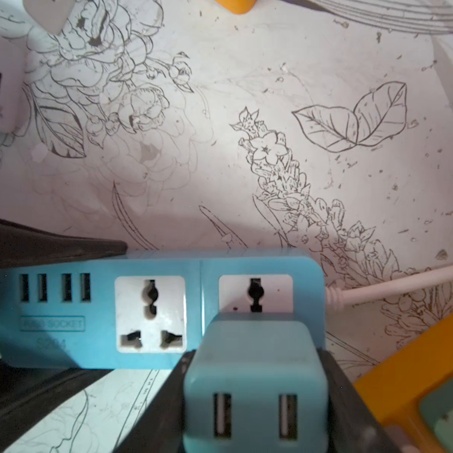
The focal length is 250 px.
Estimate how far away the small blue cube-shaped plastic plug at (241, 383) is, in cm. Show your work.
Real span ≈ 3.8 cm
Edges: (184, 383), (327, 383)
Span in pixels = 327 − 184 = 143 px
Depth = focal length × real span / span in pixels = 250 × 3.8 / 143 = 6.6 cm
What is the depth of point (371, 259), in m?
0.144
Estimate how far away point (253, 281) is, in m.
0.109
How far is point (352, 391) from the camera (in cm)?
7.3
